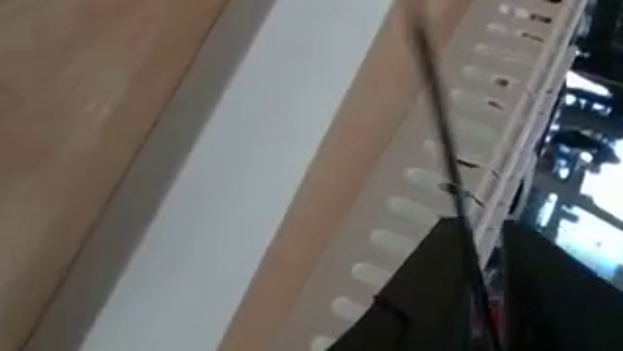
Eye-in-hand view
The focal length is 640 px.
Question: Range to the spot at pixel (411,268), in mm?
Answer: 81

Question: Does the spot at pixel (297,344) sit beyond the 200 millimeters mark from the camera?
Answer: Yes.

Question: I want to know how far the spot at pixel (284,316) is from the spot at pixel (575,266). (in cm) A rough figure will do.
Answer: 22

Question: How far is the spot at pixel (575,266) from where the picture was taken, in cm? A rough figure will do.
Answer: 8

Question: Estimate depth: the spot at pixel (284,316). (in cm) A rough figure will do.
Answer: 29

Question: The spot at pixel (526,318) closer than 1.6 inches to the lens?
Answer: No.

